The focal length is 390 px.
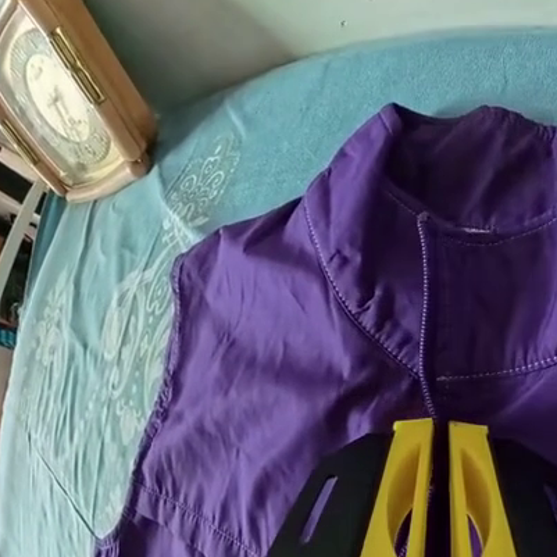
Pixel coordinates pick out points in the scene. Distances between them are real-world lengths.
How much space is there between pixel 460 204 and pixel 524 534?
0.152m

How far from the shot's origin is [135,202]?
1.501ft

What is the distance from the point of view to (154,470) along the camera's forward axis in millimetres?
240

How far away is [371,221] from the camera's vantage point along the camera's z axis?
0.183 meters

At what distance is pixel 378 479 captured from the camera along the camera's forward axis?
0.266 feet

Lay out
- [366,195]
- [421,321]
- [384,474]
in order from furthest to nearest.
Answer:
[366,195] → [421,321] → [384,474]

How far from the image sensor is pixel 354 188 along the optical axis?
190mm

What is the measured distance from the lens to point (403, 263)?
6.77 inches

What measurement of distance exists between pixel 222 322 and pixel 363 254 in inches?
4.32

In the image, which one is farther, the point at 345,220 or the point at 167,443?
the point at 167,443

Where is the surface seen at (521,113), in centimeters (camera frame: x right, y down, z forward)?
(11.6, -10.0, 18.3)

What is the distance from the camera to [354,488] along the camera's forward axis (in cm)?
8.0

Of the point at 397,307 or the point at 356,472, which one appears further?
the point at 397,307

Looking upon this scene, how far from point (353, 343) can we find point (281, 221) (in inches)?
3.53

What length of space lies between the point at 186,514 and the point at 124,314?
20.7cm

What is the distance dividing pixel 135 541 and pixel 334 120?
1.059ft

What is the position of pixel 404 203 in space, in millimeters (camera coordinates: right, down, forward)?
(57, -38, 185)

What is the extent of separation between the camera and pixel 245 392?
208 millimetres

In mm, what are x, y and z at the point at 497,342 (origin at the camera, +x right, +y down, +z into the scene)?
(82, 20, 131)

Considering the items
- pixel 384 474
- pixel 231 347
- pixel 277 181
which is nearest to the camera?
pixel 384 474

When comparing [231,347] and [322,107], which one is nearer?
[231,347]

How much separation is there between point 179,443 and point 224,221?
158mm

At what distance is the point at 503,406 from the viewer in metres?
0.121
